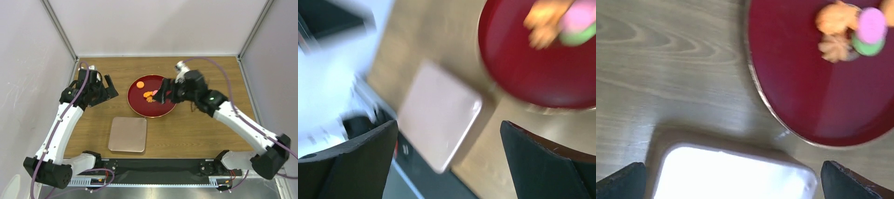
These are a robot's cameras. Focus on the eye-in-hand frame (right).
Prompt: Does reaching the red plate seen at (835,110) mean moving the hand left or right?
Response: Right.

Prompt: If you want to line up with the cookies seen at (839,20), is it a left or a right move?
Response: Right.

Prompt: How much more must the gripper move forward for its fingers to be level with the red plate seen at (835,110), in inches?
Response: About 7.8 in.

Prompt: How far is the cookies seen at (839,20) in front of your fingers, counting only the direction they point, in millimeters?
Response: About 248 mm.

